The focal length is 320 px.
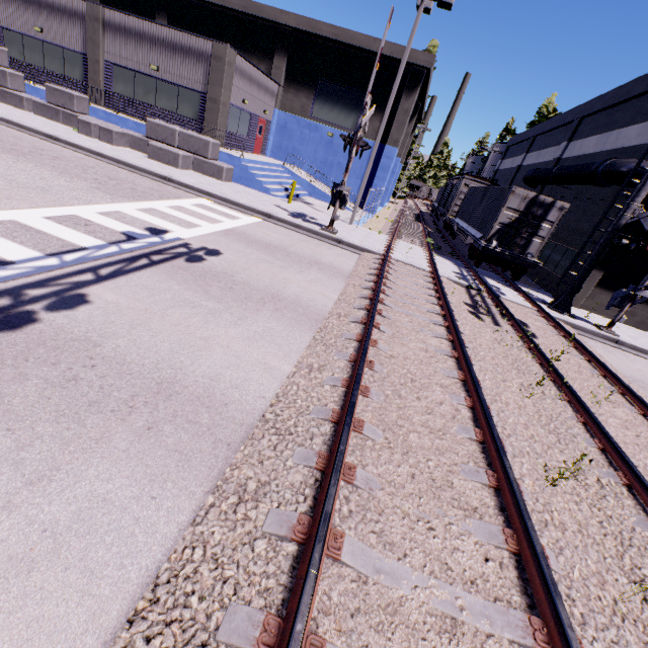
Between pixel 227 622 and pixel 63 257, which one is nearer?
pixel 227 622

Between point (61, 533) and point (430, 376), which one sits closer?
point (61, 533)

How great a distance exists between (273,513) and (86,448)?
1924mm

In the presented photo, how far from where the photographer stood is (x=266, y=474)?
3.31 meters

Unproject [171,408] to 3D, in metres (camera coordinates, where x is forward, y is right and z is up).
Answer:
(3.84, -1.80, -1.00)

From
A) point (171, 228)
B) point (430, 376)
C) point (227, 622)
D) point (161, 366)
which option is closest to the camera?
point (227, 622)

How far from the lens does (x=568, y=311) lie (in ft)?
46.0

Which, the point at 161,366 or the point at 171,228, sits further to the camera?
the point at 171,228

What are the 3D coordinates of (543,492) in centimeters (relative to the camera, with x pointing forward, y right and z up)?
(420, 284, -219)

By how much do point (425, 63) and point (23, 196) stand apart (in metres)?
24.4

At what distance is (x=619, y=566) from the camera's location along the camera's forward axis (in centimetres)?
368

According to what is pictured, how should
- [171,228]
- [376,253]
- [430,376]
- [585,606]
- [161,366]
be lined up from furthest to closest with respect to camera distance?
[376,253] → [171,228] → [430,376] → [161,366] → [585,606]

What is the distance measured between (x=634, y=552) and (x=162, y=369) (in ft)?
20.6

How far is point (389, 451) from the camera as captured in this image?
13.2 feet

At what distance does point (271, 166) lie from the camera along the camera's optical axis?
22.4 meters

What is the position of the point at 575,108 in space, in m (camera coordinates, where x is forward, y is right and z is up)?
(22.84, 17.74, 15.17)

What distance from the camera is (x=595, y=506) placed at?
14.5ft

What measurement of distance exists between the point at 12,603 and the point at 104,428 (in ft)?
4.84

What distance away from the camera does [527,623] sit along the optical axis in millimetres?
2684

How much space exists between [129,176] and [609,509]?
57.2 ft

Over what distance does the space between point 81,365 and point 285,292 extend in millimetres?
4527

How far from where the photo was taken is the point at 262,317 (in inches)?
253

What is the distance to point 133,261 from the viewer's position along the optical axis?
686 cm
